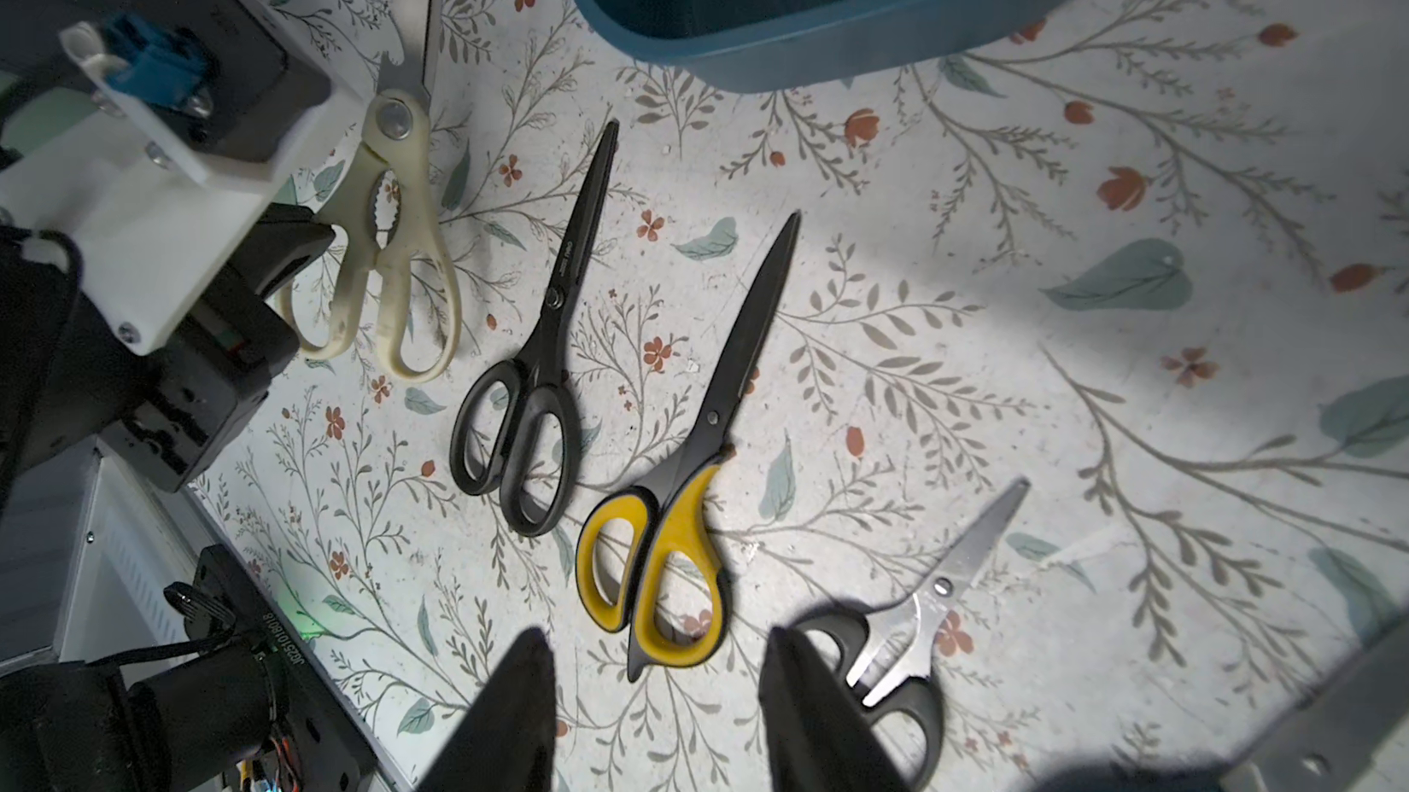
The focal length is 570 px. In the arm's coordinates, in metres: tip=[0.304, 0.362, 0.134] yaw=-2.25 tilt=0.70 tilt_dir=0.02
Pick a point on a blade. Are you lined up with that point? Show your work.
Blade: at (1303, 765)
Spot straight below the gripper: (836, 504)
Error right in the picture ≈ 0.115 m
Error up in the picture ≈ -0.047 m
Picture right, in the arm's axes = (cos(yaw), sin(yaw)) = (cos(-2.25), sin(-2.25)) = (-0.628, -0.778)
Picture up, in the arm's axes = (-sin(yaw), cos(yaw)) = (0.778, -0.628)
Move = error right × picture right + error up × picture up = 0.115 × (-0.628, -0.778) + (-0.047) × (0.778, -0.628) = (-0.109, -0.060) m
Goal = tip + move = (0.304, 0.362) + (-0.109, -0.060) = (0.195, 0.302) m
Distance to move = √((-0.109)² + (-0.060)²) = 0.124 m
Lined up (within 0.02 m)? 0.124 ≥ 0.02, so no
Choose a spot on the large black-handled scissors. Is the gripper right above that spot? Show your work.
Large black-handled scissors: at (534, 371)
Spot straight below the gripper: (836, 504)
Error right in the picture ≈ -0.132 m
Error up in the picture ≈ 0.043 m
Picture right, in the arm's axes = (cos(yaw), sin(yaw)) = (cos(-2.25), sin(-2.25)) = (-0.628, -0.778)
Picture up, in the arm's axes = (-sin(yaw), cos(yaw)) = (0.778, -0.628)
Move = error right × picture right + error up × picture up = -0.132 × (-0.628, -0.778) + 0.043 × (0.778, -0.628) = (0.116, 0.076) m
Goal = tip + move = (0.304, 0.362) + (0.116, 0.076) = (0.420, 0.438) m
Distance to move = √(0.116² + 0.076²) = 0.139 m
Lined up (within 0.02 m)? 0.139 ≥ 0.02, so no
